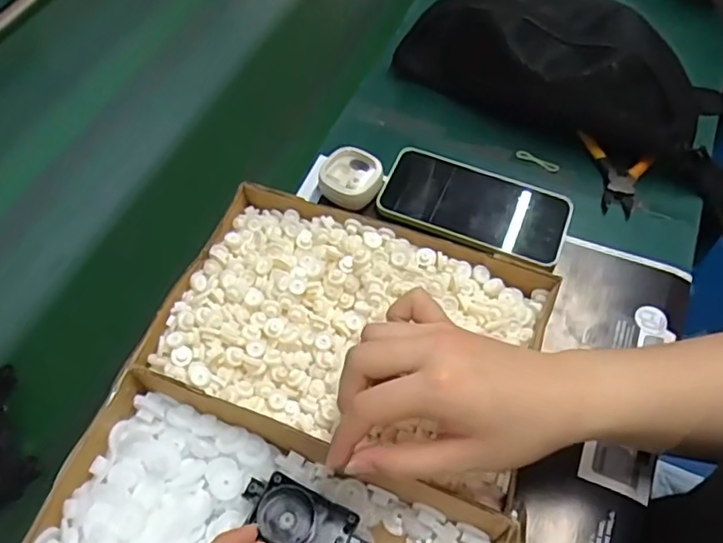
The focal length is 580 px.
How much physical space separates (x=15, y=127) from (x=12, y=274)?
25.5cm

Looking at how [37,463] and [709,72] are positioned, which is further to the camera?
[709,72]

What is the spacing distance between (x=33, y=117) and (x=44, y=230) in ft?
0.646

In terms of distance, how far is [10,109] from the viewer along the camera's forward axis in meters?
0.902

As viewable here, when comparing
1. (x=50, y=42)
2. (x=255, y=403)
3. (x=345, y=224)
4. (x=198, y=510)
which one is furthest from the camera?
(x=50, y=42)

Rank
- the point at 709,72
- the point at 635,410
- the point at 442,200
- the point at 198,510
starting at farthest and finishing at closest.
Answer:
the point at 709,72 → the point at 442,200 → the point at 198,510 → the point at 635,410

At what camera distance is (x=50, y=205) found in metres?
1.005

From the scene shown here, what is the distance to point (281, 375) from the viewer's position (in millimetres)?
404

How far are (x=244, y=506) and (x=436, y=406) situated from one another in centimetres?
15.4

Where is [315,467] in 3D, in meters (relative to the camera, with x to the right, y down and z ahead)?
(-0.030, 0.129, 0.381)

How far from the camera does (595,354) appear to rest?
0.345 m

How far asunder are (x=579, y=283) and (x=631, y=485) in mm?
157

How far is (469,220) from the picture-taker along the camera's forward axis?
49.3 cm

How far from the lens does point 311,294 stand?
1.399 feet

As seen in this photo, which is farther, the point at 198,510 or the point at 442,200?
the point at 442,200

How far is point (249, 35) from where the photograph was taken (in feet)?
2.988

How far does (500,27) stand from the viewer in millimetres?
491

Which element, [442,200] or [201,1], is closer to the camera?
[442,200]

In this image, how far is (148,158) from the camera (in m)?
1.050

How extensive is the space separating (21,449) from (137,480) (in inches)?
4.39

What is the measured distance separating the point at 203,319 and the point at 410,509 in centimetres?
18.7

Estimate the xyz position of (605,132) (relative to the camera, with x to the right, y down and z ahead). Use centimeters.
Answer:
(21.6, -12.3, 51.2)

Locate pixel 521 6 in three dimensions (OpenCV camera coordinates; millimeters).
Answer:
(141, -234, 511)
